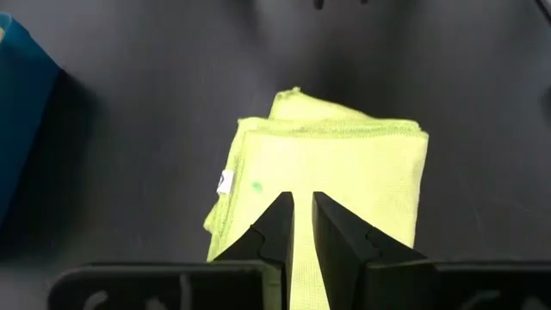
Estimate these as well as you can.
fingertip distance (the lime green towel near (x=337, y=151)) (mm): 127
